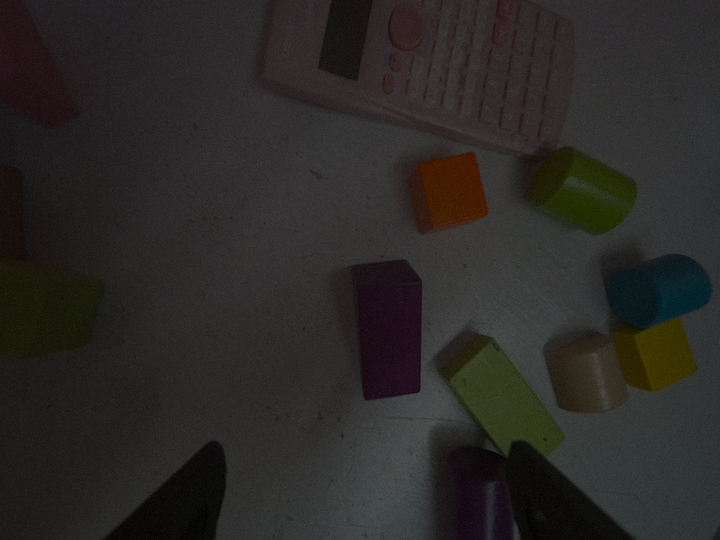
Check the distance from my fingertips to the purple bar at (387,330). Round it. My estimate: 6cm.
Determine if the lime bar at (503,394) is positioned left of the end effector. No.
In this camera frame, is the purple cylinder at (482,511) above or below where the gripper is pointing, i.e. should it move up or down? Move down in the image.
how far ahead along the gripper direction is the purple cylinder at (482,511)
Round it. About 2cm along the axis.
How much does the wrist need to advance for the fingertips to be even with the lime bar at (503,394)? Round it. About 5cm.
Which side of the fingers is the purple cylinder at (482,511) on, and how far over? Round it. About 5cm right.
